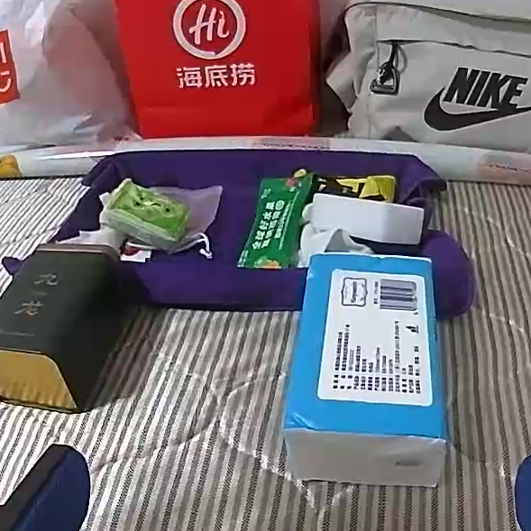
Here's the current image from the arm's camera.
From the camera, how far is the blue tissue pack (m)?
0.294

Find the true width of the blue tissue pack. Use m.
0.088

